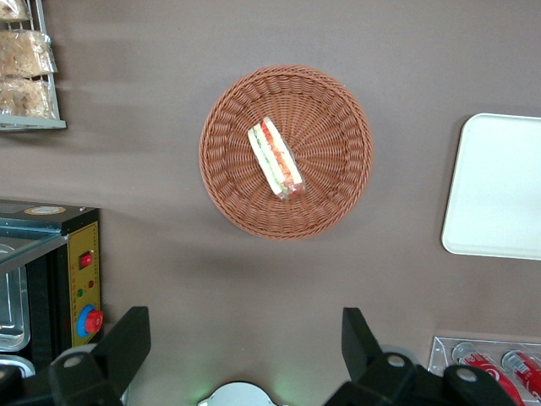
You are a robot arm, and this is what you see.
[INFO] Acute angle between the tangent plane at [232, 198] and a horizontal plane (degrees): 57
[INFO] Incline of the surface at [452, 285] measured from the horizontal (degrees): 0
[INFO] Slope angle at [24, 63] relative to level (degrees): 8
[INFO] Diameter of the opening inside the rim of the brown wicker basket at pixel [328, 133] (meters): 0.275
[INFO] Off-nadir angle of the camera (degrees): 11
